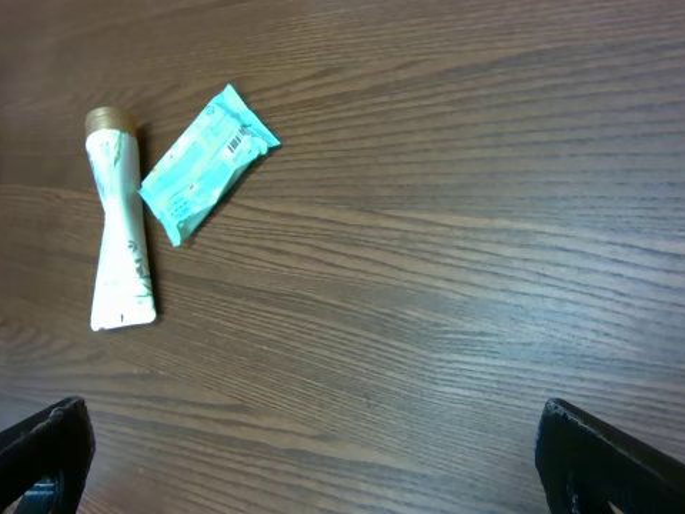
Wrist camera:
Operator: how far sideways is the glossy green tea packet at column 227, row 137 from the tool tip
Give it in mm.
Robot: left by 75
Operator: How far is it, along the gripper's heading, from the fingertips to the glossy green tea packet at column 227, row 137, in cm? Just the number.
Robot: 33.4
